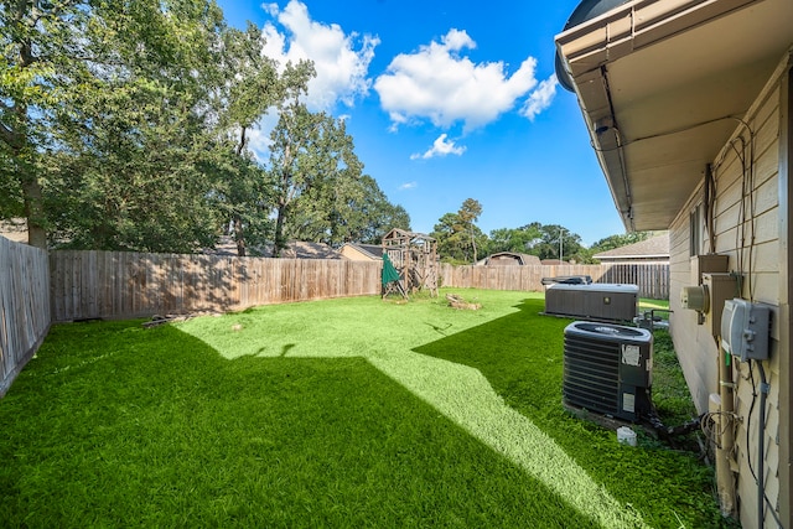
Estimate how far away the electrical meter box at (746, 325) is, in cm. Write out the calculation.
Opposite edges: (744, 299), (744, 361)
Physical size ≈ 26.3 cm
Size in the image = 361 - 299 = 62 px
Focal length ≈ 300 px
Distance = focal length · physical size / size in the image = 300 · 26.3 / 62 = 127.3 cm
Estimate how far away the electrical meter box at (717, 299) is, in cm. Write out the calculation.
Opposite edges: (716, 273), (718, 338)
Physical size ≈ 37.6 cm
Size in the image = √((718 - 716)² + (338 - 273)²) = 65 px
Distance = focal length · physical size / size in the image = 300 · 37.6 / 65 = 173.5 cm
